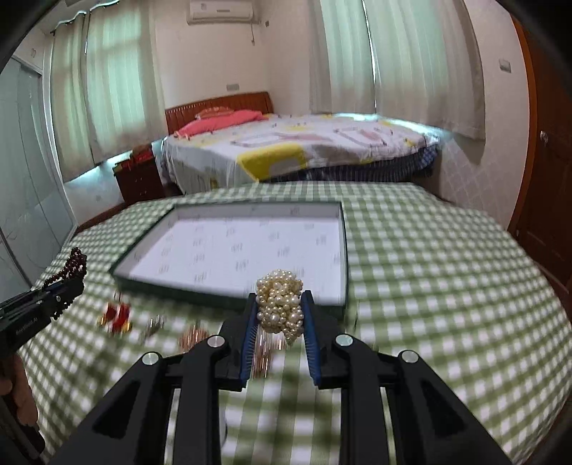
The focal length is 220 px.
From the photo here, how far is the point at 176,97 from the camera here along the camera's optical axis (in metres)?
1.900

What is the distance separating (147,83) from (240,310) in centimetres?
261.0

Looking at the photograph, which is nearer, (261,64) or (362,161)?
(362,161)

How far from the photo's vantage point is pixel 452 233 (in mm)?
300

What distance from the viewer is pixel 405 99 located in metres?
1.101

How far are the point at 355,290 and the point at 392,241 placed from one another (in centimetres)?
12.1

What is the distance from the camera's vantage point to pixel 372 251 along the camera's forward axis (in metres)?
0.290

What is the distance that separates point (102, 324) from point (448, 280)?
47.4cm

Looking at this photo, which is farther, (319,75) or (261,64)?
(261,64)

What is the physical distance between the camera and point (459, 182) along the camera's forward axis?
3.685ft

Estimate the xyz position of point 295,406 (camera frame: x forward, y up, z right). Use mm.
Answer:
(144, -131, 14)

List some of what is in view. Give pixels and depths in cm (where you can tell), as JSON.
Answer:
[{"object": "box", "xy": [214, 297], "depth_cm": 21.7}, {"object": "pearl bracelet", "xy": [281, 307]}]

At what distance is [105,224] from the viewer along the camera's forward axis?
0.513 meters

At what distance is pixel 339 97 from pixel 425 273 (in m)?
1.916

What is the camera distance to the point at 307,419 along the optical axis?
13.3cm

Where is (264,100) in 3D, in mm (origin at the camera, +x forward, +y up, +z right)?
(2458, 1943, -195)

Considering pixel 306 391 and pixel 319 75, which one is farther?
pixel 319 75

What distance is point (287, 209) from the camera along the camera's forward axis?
374 mm
